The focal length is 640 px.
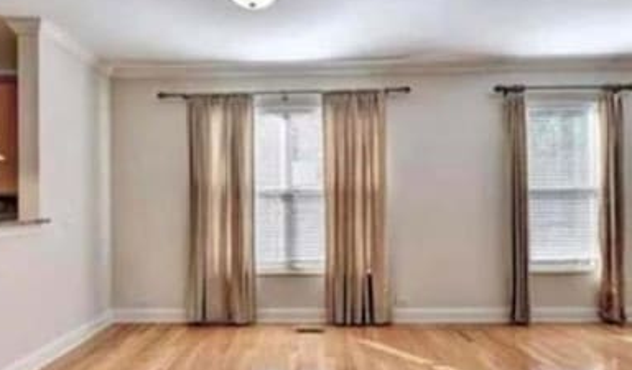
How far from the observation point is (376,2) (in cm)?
444

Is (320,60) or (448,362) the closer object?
(448,362)

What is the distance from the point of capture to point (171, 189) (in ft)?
21.6

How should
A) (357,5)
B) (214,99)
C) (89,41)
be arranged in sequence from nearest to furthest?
(357,5)
(89,41)
(214,99)

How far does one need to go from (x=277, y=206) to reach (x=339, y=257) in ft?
2.74

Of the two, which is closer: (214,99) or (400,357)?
(400,357)

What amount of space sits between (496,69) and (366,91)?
4.37 feet

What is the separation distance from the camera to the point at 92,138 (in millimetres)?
6097

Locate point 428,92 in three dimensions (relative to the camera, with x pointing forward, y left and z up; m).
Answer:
(6.58, -1.14, 0.94)

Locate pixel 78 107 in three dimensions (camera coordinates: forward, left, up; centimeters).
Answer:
(569, 215, 70)

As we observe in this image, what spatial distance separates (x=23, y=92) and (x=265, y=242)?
9.17ft

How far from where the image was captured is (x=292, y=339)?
5.74 m

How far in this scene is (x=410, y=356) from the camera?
16.8 feet

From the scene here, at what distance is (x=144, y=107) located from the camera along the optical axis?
21.6ft

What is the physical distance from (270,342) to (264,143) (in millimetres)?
2069

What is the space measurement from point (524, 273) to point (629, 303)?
1.14 metres

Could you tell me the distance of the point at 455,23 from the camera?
5028mm

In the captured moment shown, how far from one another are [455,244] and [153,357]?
317 centimetres

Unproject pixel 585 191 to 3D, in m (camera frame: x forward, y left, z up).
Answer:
(6.54, -2.70, -0.07)

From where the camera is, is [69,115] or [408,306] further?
[408,306]

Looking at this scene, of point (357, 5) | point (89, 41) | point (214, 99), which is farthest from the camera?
point (214, 99)

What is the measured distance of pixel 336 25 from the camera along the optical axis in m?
5.02

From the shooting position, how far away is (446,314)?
649 centimetres
